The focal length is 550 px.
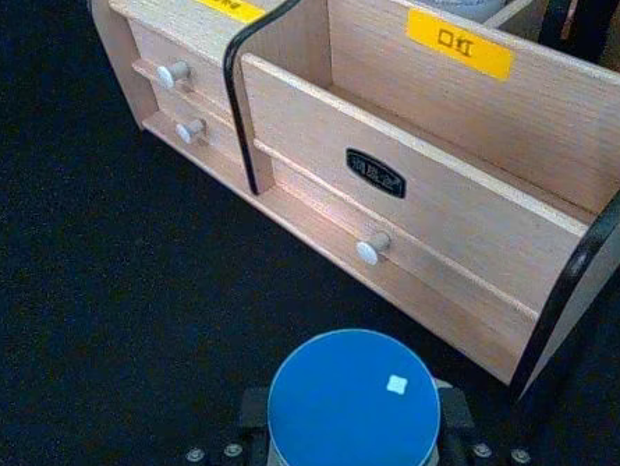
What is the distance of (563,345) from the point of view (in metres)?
0.234

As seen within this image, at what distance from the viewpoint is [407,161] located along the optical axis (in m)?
0.199

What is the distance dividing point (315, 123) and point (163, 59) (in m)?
0.123

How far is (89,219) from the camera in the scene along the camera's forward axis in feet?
1.021

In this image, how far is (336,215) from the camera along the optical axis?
27.2 centimetres

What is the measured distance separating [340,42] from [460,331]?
0.494ft

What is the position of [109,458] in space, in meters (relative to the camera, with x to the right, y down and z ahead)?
(-0.082, 0.092, 0.225)

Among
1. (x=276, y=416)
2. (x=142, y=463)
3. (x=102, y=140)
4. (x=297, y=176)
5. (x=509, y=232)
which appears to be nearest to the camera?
(x=276, y=416)

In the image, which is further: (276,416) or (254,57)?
(254,57)

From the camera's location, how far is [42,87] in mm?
400

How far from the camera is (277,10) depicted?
247mm

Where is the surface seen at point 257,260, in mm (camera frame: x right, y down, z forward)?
(-27, 14, 283)

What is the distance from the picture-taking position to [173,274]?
28.2 cm

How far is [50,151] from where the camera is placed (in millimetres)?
352

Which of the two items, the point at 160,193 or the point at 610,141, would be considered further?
the point at 160,193

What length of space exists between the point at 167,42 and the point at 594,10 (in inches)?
7.83

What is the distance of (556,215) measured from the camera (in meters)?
0.166

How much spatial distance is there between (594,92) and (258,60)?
5.24 inches

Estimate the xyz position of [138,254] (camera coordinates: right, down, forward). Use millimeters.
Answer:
(-90, 11, 292)

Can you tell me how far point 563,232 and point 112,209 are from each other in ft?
0.795

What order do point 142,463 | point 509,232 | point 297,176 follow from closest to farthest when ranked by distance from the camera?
point 509,232 < point 142,463 < point 297,176

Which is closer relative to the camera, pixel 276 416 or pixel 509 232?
pixel 276 416

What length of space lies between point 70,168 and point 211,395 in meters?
0.183
